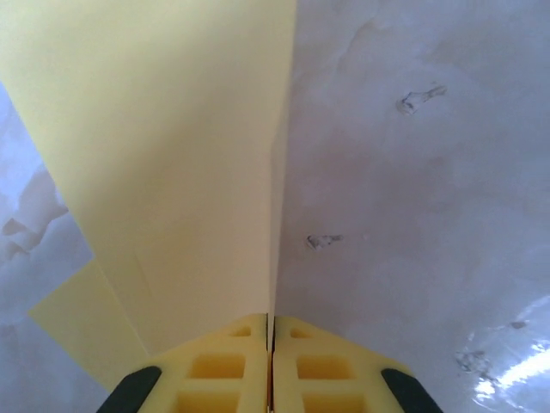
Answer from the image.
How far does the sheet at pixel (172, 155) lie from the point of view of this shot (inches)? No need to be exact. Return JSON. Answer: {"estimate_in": 5}
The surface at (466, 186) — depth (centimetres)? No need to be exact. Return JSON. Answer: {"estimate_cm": 10}
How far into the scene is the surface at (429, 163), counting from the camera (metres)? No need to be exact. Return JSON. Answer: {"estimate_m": 0.10}
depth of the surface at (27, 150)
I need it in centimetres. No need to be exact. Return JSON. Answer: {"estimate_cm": 16}
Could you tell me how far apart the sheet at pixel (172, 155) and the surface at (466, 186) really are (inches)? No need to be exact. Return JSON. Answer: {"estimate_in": 4}
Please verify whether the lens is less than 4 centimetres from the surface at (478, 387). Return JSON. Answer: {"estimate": false}
